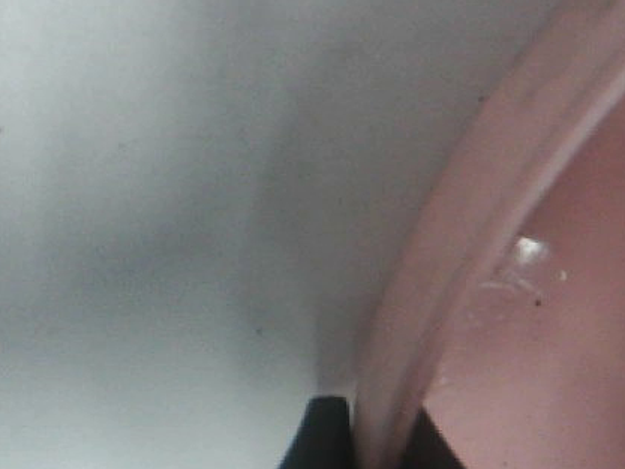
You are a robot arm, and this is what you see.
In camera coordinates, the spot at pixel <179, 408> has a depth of 4.9in.
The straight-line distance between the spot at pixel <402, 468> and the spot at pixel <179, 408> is 1.8in.
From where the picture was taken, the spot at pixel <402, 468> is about 3.6in away.
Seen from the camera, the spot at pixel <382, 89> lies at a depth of 4.2in.
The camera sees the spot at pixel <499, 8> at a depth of 4.1in.
